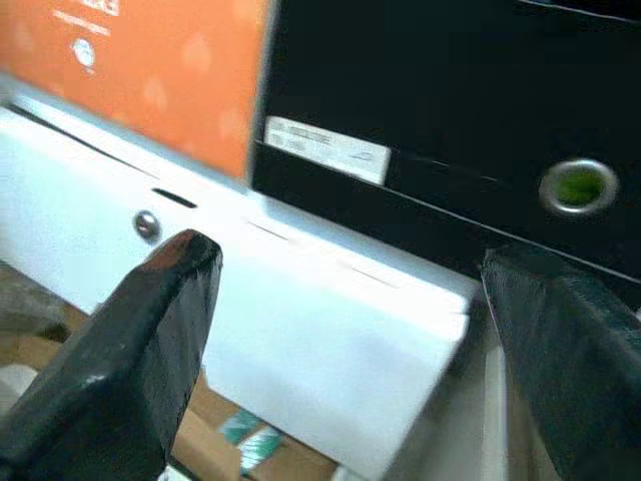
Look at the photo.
[request] What's the camera depth reading for point (597, 392)? Reply in plain English.
[reply] Point (597, 392) has a depth from the camera of 6.0 centimeters.
[request] Tell me how far into the scene point (18, 375) sits, measured from the camera. Reply in plain English.
[reply] Point (18, 375) sits 45.1 centimeters from the camera.
[request] Is point (202, 19) further away from the camera than point (594, 207)? (Y/N)
[reply] Y
[request] Find the distance between point (291, 163) and the camera. Reply in plain English.
[reply] The distance between the lens and point (291, 163) is 21.5 centimeters.
[request] I need to know which is nearer the camera, point (373, 402) or point (569, 18). Reply in plain English.
[reply] Between point (373, 402) and point (569, 18), the one that comes first in depth is point (569, 18).
